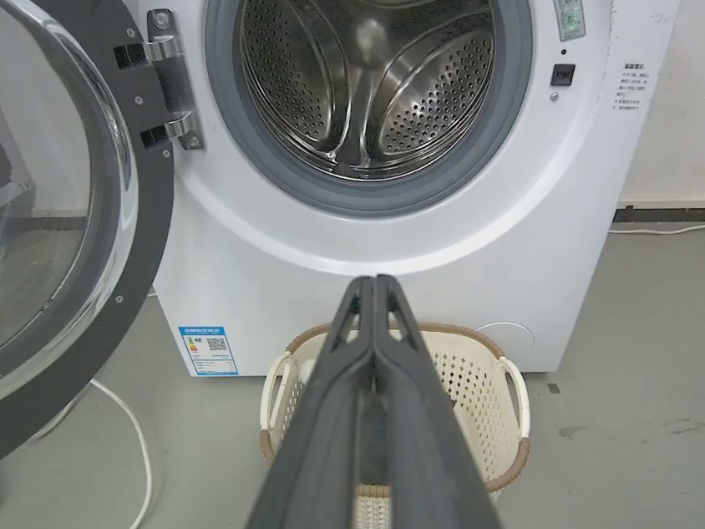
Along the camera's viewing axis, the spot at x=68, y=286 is 14.5 in out.
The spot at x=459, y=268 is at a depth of 20.9 in.
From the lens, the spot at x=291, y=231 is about 21.2 in away.
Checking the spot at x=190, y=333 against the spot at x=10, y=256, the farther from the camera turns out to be the spot at x=190, y=333.
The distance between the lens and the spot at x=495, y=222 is 19.9 in.
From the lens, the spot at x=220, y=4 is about 15.8 in away.
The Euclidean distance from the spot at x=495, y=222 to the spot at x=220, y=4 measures 15.1 in.
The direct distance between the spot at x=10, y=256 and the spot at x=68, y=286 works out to 1.9 in.
